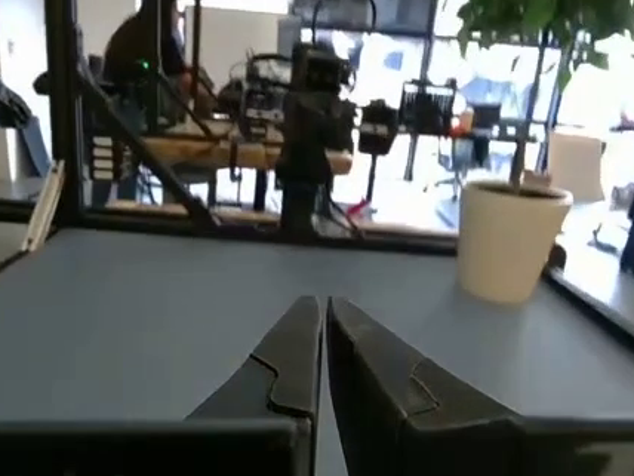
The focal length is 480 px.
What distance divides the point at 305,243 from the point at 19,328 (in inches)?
17.49

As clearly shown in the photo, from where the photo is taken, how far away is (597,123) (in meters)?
4.35

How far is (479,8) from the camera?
0.63 metres

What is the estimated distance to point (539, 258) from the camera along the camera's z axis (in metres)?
0.64

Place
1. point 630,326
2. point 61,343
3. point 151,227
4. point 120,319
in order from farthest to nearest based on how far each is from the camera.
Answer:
point 151,227 → point 630,326 → point 120,319 → point 61,343

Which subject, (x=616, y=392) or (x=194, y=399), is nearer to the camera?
(x=194, y=399)

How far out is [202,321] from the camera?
51.2cm

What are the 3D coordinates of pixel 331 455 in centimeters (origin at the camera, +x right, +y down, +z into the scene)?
(0.9, 14.5, 32.3)

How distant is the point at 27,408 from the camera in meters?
0.35

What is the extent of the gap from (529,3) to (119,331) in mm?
590

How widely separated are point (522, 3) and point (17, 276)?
68.8cm

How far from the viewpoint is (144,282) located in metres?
0.59

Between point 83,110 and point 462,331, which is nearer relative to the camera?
point 462,331

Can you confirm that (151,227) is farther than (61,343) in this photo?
Yes

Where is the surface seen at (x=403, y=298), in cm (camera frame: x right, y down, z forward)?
(10.9, 7.8, 63.0)

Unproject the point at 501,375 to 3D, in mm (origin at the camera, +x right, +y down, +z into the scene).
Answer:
(174, 131, 470)

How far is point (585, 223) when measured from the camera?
4.66 m

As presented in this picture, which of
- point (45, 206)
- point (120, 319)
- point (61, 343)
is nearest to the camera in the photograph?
point (61, 343)

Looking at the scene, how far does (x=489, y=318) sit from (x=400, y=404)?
1.893 ft

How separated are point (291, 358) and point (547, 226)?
0.62 meters

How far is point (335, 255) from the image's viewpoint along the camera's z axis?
762mm

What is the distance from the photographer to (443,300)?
2.098 feet

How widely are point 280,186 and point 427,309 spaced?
0.997 feet
